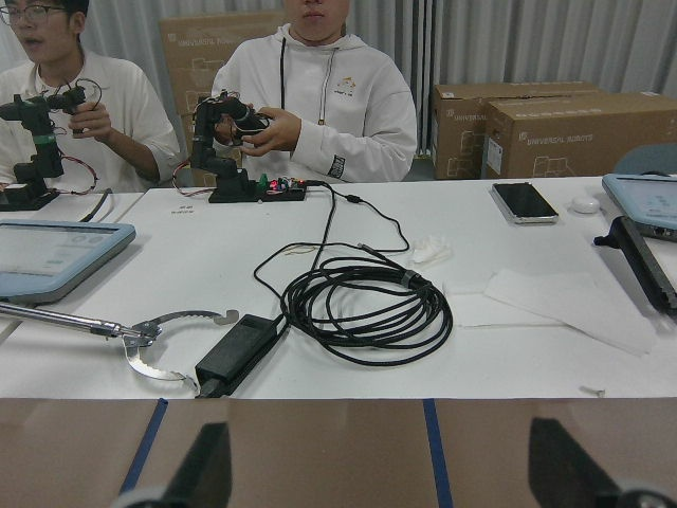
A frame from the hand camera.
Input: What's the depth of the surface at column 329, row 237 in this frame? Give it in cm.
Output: That's 86.4 cm.
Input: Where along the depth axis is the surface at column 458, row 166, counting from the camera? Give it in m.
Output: 2.900 m from the camera.
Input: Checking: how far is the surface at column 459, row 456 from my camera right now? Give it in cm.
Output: Estimated at 38.4 cm.
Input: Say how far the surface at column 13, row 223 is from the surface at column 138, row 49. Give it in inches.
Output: I get 98.9 in.
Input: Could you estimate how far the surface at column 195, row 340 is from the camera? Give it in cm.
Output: It's roughly 63.9 cm from the lens.
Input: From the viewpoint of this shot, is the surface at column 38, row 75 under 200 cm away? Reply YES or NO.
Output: YES
